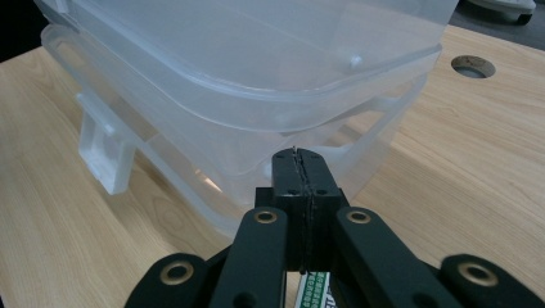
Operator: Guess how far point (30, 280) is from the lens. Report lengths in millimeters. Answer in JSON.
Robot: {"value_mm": 223}
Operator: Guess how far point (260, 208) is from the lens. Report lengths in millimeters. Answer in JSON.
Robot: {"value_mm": 76}
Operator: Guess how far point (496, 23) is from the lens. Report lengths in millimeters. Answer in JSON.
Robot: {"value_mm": 1467}
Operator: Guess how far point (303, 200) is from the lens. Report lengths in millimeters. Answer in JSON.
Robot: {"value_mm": 82}
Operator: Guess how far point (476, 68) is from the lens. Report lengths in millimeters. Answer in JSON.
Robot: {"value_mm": 353}
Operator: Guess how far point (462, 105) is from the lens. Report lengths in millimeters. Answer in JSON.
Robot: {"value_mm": 313}
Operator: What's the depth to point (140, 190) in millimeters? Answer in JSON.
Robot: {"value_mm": 271}
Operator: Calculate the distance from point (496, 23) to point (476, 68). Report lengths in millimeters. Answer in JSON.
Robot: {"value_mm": 1562}
